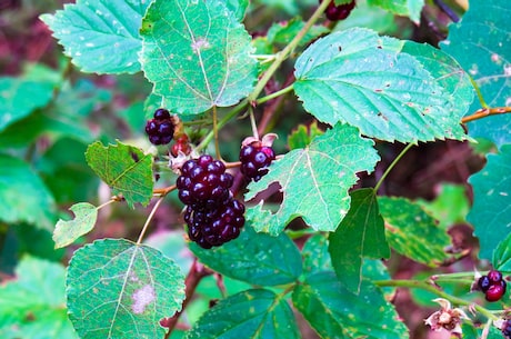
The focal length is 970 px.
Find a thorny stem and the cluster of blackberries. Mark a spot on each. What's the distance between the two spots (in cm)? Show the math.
Thorny stem: at (436, 292), depth ≈ 31.3 cm
Cluster of blackberries: at (209, 202), depth ≈ 27.7 cm
Gap across the image ≈ 7.8 cm
Depth gap = 31.3 − 27.7 = 3.6 cm
Distance = √(gap across the image² + depth gap²) = √(7.8² + 3.6²) = 8.6 cm
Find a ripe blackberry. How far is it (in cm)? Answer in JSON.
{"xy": [203, 183], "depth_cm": 27.0}
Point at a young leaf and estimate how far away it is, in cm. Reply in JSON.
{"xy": [374, 89], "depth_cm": 28.6}
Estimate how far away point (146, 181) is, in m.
0.276
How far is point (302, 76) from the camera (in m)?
0.297
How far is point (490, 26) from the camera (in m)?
0.335
